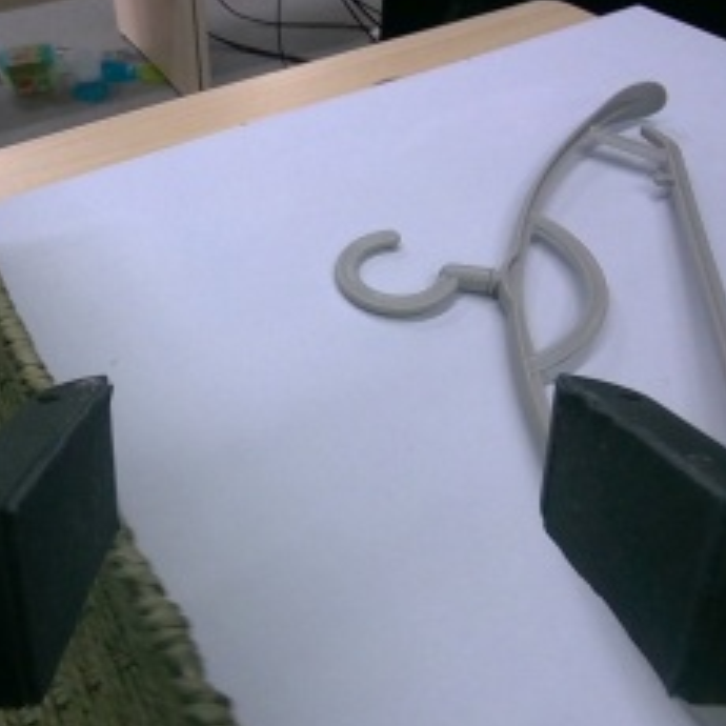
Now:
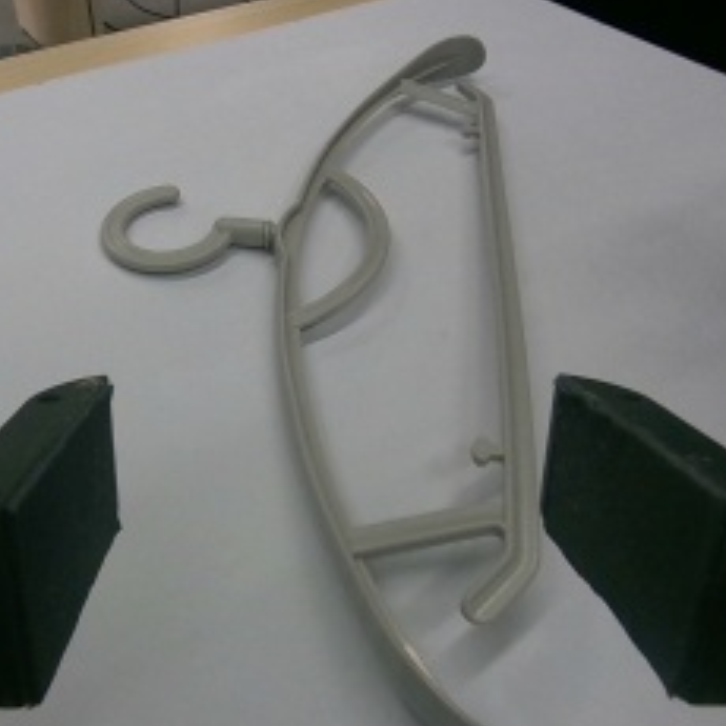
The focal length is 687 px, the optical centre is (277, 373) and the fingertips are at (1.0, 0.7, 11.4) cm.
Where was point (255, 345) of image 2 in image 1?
[497, 388]
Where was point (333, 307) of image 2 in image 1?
[568, 353]
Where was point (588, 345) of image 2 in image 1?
out of view
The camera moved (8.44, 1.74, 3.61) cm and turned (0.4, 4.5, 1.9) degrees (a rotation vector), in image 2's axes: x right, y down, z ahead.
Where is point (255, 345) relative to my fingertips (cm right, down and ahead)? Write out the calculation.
Match in image 1: (497, 388)
Lens distortion: small
With the camera's turn undone = (497, 388) rotated by (-0.4, -4.5, -1.9) degrees = (439, 386)
Shift in x = 439 - 255 = 184 px
Pixels from centre = 439 - 277 = 162 px
Depth = (focal length × move right - pixels from centre × move ahead) / shift = (687 × 8.44 - 162 × 3.61) / 184 = (5798.28 - 584.82) / 184 = 5213.46 / 184 = 28.3 cm
Right of the camera = (x - centre x) × depth / focal length = (255 - 277) × 28.3 / 687 = -0.9 cm
Down from the camera = (y - centre y) × depth / focal length = (345 - 373) × 28.3 / 687 = -1.2 cm
Offset = (right, down, depth) - fingertips = (-0.9, -1.2, 28.3) - (1.0, 0.7, 11.4) = (-1.9, -1.9, 16.9) cm
Between the fingers? no
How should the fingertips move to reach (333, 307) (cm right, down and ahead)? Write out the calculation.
Match in image 1: (568, 353)
Lens distortion: small
With the camera's turn undone = (568, 353) rotated by (-0.4, -4.5, -1.9) degrees = (506, 350)
Shift in x = 506 - 333 = 173 px
Pixels from centre = 506 - 277 = 229 px
Depth = (focal length × move right - pixels from centre × move ahead) / shift = (687 × 8.44 - 229 × 3.61) / 173 = (5798.28 - 826.69) / 173 = 4971.59 / 173 = 28.7 cm
Right of the camera = (x - centre x) × depth / focal length = (333 - 277) × 28.7 / 687 = 2.3 cm
Down from the camera = (y - centre y) × depth / focal length = (307 - 373) × 28.7 / 687 = -2.8 cm
Offset = (right, down, depth) - fingertips = (2.3, -2.8, 28.7) - (1.0, 0.7, 11.4) = (1.3, -3.5, 17.3) cm
Between the fingers? no
